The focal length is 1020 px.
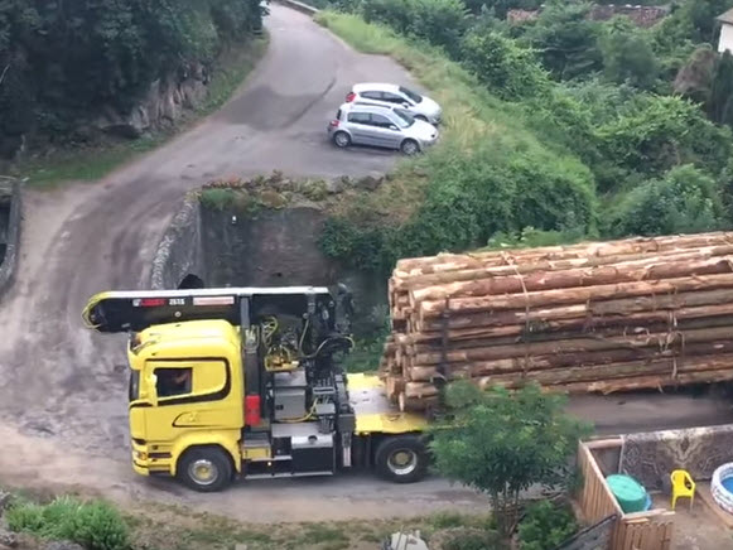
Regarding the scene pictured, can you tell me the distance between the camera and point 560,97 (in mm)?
40861

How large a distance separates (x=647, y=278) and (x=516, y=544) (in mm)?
5433

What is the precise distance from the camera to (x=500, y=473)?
14.5m

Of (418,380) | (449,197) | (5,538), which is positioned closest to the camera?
(5,538)

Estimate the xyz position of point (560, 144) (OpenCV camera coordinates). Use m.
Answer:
(7.11, -4.77, 37.09)

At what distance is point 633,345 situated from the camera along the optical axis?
59.0 feet

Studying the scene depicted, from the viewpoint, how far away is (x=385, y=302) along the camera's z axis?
94.5ft

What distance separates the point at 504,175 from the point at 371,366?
8457mm

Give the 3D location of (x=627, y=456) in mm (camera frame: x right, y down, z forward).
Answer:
(4086, 2832, 15848)

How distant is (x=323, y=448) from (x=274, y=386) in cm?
137

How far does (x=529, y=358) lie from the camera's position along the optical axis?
1779 centimetres

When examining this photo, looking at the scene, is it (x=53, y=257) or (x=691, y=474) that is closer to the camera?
(x=691, y=474)

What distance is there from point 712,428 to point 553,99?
85.6ft

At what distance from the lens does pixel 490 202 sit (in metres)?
29.5

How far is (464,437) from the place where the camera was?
14.7 meters

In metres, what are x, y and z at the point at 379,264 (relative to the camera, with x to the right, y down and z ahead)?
(0.35, -0.30, 28.25)

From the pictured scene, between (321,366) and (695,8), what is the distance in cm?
5457

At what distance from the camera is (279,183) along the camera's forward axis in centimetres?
2875

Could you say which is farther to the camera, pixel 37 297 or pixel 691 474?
pixel 37 297

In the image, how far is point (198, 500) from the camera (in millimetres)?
17322

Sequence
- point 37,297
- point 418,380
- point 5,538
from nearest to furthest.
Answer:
point 5,538, point 418,380, point 37,297

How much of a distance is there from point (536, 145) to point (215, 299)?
1961 centimetres
